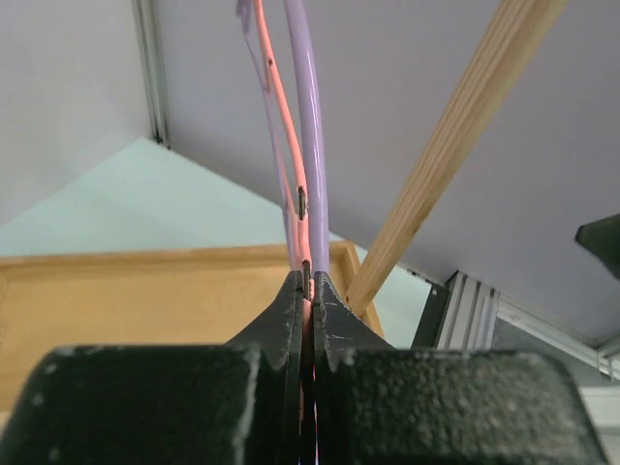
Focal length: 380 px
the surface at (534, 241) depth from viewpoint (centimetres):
64.4
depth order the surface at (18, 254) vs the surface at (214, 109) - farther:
surface at (214, 109)
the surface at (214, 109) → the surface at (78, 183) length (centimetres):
30.2
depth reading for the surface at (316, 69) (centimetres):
62.2
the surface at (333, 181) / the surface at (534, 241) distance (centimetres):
37.6
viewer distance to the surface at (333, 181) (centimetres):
75.7
